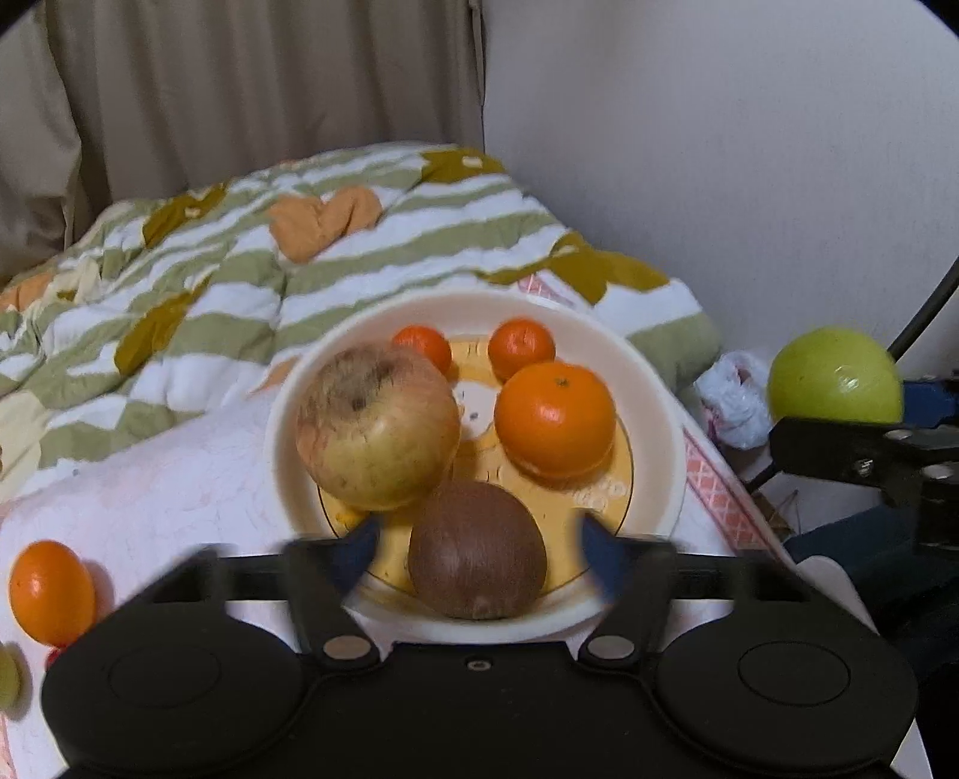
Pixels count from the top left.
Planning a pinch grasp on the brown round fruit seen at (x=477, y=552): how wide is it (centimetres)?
I'd put it at 5.2 cm.
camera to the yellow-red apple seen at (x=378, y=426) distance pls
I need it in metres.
The depth is 0.164 m.
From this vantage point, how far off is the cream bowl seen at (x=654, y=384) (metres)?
The cream bowl seen at (x=654, y=384) sits about 0.223 m away.
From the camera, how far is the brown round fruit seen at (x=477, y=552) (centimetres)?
The depth is 15.3 cm.
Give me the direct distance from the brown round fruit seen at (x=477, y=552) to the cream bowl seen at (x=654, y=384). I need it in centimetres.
Looks like 13.2 cm.
